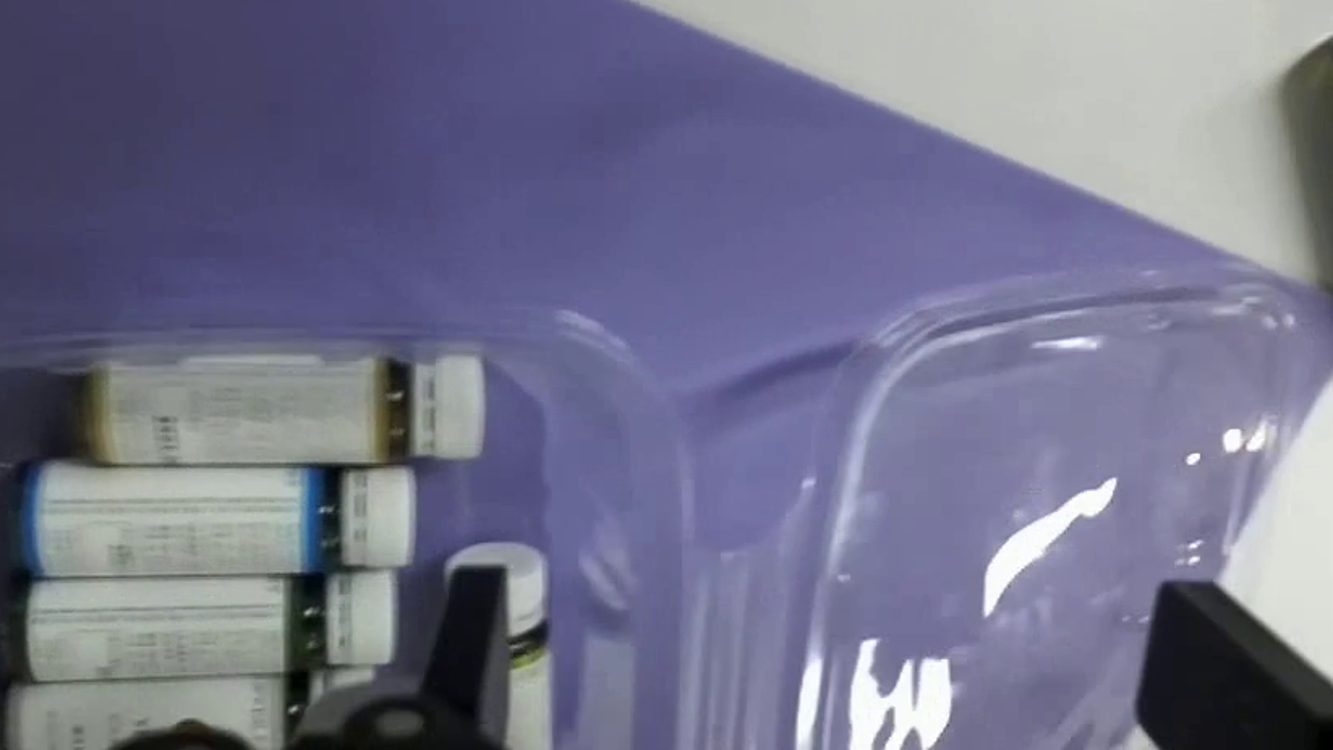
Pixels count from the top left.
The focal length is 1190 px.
Q: Please tell me how long the small white bottle located at (225, 520) is. Give it in cm. A rough figure will do.
A: 8 cm
Q: To pick up the small white bottle located at (225, 520), how wide is it across? Give it in cm. A rough figure will do.
A: 2 cm
Q: Any idea how far the small white bottle located at (225, 520) is from the white cap located at (378, 491)? Give it in cm. A rough figure will do.
A: 3 cm
Q: Give me the range from the camera to the white cap located at (378, 491). Give it in cm. A rough figure will do.
A: 24 cm
